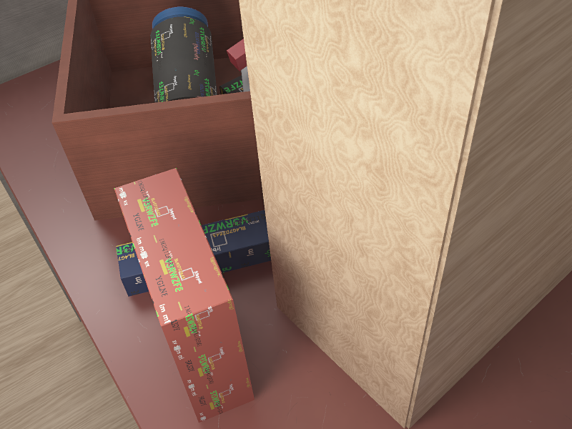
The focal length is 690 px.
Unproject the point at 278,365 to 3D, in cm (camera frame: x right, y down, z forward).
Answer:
(-0.8, 16.0, 73.6)

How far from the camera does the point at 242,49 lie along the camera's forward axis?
2.773 ft

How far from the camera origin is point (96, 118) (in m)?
0.746

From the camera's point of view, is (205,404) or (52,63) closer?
(205,404)

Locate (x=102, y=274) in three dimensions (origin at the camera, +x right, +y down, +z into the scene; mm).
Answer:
(-218, 71, 823)

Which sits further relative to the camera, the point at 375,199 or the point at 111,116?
the point at 111,116

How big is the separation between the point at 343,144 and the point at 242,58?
1.353ft

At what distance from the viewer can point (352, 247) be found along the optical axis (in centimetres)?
54.8

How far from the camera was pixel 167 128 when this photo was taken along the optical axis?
0.769 metres

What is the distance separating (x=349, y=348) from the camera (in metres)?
0.678

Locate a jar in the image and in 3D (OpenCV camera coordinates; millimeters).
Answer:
[181, 56], at (-126, -191, 836)

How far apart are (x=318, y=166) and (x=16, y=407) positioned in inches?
48.27

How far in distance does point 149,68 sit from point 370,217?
2.150 feet

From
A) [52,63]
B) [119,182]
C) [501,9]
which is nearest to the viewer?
[501,9]

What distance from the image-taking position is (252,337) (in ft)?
2.491

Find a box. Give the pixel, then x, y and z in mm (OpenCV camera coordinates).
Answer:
(187, 293), at (-80, 65, 566)

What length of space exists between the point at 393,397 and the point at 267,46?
364 millimetres

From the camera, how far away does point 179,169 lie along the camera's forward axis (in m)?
0.823

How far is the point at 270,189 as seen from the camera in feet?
1.997
